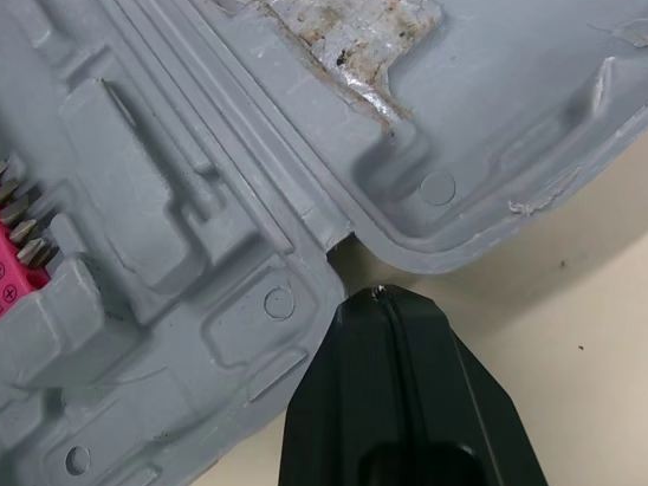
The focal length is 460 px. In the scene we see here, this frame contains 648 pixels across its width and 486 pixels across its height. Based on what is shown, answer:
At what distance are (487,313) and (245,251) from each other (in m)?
0.060

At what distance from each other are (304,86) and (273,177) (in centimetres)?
2.3

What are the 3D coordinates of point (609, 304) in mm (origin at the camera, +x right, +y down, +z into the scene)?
(64, 14, 102)

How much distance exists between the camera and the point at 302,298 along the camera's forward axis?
110mm

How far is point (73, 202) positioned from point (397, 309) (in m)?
0.102

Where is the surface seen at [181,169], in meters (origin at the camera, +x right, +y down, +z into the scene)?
(-0.037, -0.019, 0.121)

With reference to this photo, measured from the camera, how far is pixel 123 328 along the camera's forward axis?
11.8 centimetres

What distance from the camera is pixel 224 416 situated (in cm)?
9.7

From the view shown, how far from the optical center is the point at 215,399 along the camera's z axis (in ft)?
0.366

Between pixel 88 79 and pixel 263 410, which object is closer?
pixel 263 410

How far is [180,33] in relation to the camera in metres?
0.126

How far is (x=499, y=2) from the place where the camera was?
114 millimetres

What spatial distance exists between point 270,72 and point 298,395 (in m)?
0.079

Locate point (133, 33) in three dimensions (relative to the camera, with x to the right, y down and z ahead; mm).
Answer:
(-52, -57, 130)

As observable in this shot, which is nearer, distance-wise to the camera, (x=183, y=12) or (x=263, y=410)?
(x=263, y=410)

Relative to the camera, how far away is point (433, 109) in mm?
112

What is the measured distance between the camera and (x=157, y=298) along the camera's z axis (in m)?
0.119

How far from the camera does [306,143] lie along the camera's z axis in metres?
0.108

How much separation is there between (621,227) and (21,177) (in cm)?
16.5

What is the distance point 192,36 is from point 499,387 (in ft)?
0.369
